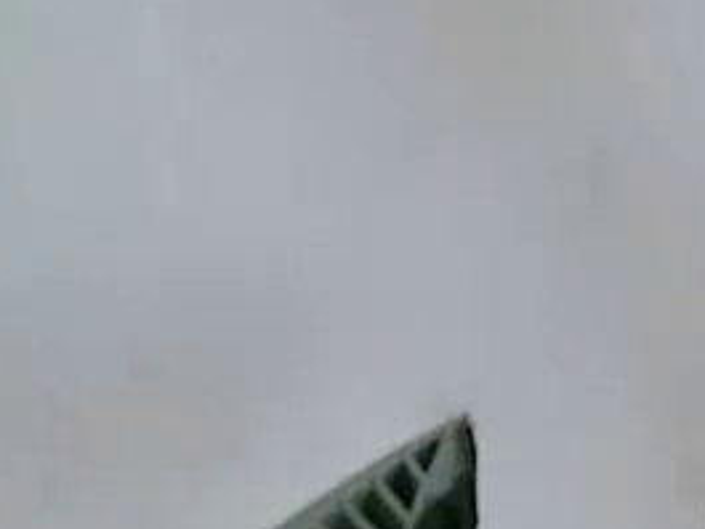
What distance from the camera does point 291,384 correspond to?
25.7 centimetres

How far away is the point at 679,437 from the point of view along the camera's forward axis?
228 millimetres

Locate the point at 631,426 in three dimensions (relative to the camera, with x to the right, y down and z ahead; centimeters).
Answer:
(5.4, 3.2, 23.1)

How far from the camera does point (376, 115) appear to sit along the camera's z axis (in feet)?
0.789

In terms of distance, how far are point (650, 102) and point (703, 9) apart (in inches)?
0.77

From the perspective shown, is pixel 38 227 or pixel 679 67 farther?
pixel 38 227

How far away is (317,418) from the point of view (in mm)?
256

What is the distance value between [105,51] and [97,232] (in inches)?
1.49

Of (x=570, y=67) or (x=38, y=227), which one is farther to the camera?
(x=38, y=227)

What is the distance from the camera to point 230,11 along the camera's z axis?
24.8 cm

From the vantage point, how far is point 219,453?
264mm

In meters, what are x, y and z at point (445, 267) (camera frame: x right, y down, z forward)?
(0.018, 0.001, 0.240)

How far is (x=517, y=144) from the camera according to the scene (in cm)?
23.1

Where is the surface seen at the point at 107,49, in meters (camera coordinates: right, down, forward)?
(-0.050, -0.044, 0.259)

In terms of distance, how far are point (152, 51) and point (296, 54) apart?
0.031m

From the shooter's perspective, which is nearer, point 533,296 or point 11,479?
point 533,296

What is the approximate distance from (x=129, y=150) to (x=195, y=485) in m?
0.073

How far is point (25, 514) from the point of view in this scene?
283 mm

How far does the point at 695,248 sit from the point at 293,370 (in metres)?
0.088

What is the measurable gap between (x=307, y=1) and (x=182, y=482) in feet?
0.347

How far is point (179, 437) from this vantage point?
26.7 cm
